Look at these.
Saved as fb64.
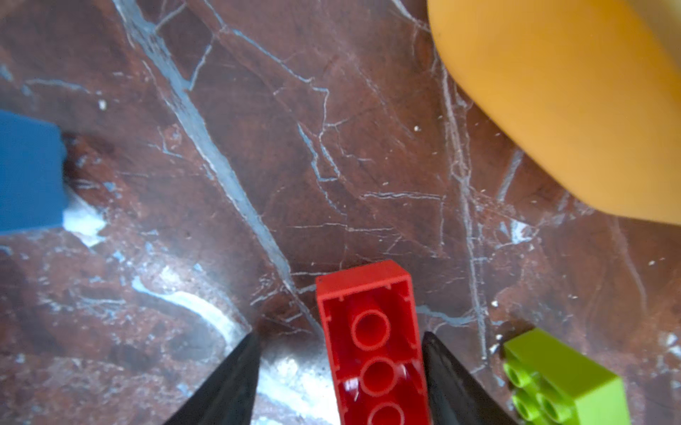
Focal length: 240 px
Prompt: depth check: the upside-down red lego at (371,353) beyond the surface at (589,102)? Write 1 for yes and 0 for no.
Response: 0

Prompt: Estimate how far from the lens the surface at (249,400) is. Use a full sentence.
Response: Judging by eye, the surface at (249,400) is 8.5 centimetres from the camera.

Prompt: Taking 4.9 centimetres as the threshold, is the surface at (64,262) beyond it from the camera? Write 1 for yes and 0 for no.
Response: 1

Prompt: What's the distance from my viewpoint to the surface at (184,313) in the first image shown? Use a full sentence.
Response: The picture puts the surface at (184,313) in the first image shown at a depth of 9.4 centimetres.

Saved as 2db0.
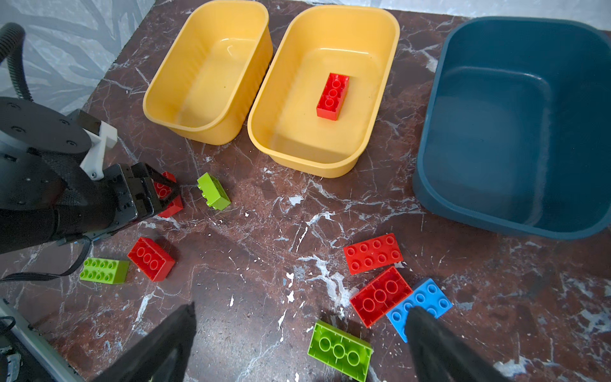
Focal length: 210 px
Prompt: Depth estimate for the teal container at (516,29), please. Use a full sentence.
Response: In camera coordinates, the teal container at (516,29) has a depth of 26.4 centimetres.

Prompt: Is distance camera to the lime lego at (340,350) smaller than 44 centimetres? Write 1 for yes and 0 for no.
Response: 1

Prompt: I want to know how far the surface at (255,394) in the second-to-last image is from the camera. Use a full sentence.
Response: The surface at (255,394) in the second-to-last image has a depth from the camera of 9.3 centimetres.

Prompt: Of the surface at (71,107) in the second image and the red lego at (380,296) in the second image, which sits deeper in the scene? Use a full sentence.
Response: Comparing how far the surface at (71,107) in the second image and the red lego at (380,296) in the second image are from the camera, the farther is the surface at (71,107) in the second image.

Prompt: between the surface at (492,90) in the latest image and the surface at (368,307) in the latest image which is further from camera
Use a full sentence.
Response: Between the surface at (492,90) in the latest image and the surface at (368,307) in the latest image, the one lying at greater depth is the surface at (492,90) in the latest image.

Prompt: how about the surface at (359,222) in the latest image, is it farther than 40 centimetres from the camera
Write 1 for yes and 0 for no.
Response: 0

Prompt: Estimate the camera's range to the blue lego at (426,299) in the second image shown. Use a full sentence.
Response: The blue lego at (426,299) in the second image shown lies at roughly 23.5 centimetres from the camera.

